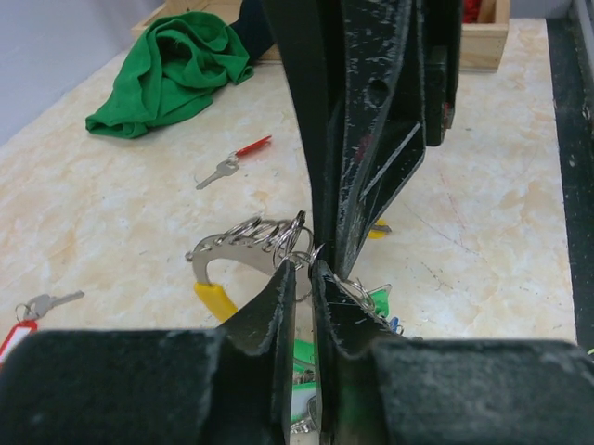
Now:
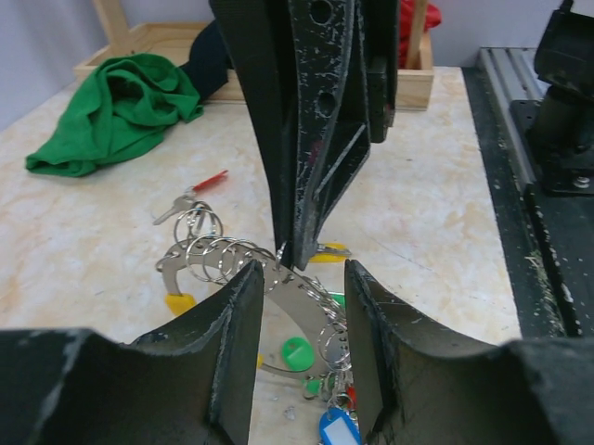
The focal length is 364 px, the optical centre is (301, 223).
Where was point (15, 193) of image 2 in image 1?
[77, 152]
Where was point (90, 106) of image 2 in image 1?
[141, 68]
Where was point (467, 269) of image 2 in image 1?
[520, 256]
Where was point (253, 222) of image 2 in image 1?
[293, 191]
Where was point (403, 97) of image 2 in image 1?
[470, 57]
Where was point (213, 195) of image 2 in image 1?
[255, 161]
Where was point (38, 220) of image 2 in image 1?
[94, 179]
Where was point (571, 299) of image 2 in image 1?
out of view
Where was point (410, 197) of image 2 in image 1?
[465, 172]
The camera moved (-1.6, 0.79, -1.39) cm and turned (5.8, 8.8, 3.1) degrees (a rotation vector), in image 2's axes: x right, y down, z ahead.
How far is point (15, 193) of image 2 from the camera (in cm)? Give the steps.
Same point in image 1: (77, 152)
Lens distortion: small
Without the rotation = (77, 152) rotated by (-5.8, -8.8, -3.1) degrees = (-8, 199)
Disparity in x = -8 − 15 = -23 px
Pixels from centre = -8 − 301 = -309 px
Depth = (focal length × move right − pixels from centre × move ahead) / disparity = (364 × (-1.6) − (-309) × (-1.39)) / (-23) = (-582.4 − 429.51) / (-23) = -1011.91 / (-23) = 44.0 cm
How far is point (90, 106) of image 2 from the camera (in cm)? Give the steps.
Same point in image 1: (141, 68)
Lens distortion: small
Without the rotation = (141, 68) rotated by (-5.8, -8.8, -3.1) degrees = (69, 110)
Disparity in x = 69 − 90 = -21 px
Pixels from centre = 69 − 301 = -232 px
Depth = (focal length × move right − pixels from centre × move ahead) / disparity = (364 × (-1.6) − (-232) × (-1.39)) / (-21) = (-582.4 − 322.48) / (-21) = -904.88 / (-21) = 43.1 cm
